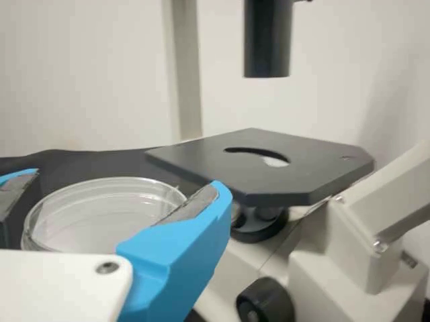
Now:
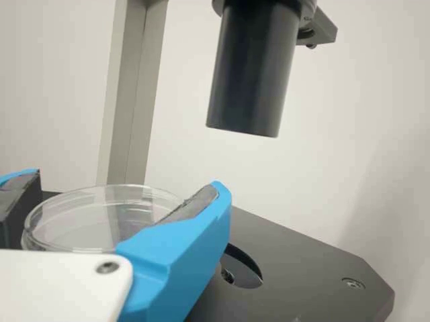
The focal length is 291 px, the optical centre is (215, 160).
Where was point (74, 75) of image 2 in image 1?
[131, 89]
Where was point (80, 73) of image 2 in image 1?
[136, 86]
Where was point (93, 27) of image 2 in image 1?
[141, 47]
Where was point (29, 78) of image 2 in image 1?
[96, 97]
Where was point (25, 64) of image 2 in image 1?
[92, 87]
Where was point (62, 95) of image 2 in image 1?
[124, 107]
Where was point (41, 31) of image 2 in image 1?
[101, 57]
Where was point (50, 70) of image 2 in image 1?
[112, 88]
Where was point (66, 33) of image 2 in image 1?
[120, 55]
